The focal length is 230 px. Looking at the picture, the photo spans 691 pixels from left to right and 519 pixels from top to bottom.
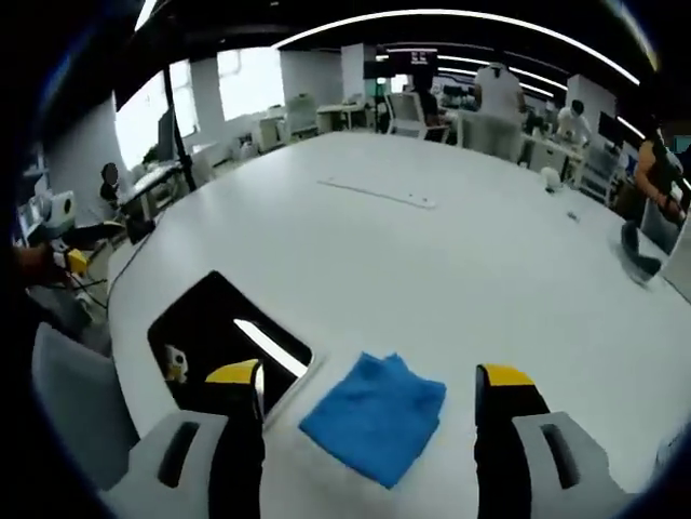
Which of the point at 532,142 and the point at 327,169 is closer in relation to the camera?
the point at 327,169

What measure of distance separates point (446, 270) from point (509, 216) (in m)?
0.243

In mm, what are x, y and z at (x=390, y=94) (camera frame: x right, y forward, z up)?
(288, 1662, 1570)

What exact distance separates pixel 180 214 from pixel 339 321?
58.2 centimetres

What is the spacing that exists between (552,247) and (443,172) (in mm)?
355

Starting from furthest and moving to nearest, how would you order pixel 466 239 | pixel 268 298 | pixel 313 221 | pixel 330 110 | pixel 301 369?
pixel 330 110, pixel 313 221, pixel 466 239, pixel 268 298, pixel 301 369

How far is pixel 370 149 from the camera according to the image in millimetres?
743

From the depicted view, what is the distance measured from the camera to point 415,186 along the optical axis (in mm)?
487

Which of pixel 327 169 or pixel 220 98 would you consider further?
pixel 220 98

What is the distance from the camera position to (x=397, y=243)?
332mm

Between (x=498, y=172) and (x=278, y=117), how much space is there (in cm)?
401.7

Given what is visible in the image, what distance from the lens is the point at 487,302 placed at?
24.5cm

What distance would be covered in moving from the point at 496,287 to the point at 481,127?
145.0 centimetres

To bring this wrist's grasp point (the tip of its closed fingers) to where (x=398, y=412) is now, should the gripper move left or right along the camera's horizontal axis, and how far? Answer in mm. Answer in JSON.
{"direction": "right", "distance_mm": 20}

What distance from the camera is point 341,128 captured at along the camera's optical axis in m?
3.534

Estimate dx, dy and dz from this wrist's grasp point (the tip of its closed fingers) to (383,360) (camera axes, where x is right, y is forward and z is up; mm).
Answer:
(11, 67, -32)

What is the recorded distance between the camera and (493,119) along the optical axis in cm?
106.8

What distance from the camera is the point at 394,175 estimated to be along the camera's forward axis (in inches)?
21.06

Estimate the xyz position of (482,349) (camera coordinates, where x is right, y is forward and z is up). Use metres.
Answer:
(0.128, 0.201, -0.088)

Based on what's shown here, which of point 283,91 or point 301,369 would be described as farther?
point 283,91

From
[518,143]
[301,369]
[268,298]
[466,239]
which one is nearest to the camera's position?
[301,369]

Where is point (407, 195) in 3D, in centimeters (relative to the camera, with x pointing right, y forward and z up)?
(10.1, 45.2, 14.5)

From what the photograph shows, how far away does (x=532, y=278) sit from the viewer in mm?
266

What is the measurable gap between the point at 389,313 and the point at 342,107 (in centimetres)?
373.7

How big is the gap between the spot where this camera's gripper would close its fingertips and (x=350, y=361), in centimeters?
8.7

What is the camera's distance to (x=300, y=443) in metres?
0.144

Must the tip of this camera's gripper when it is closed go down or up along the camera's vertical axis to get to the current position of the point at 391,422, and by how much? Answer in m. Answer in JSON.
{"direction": "down", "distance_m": 0.068}
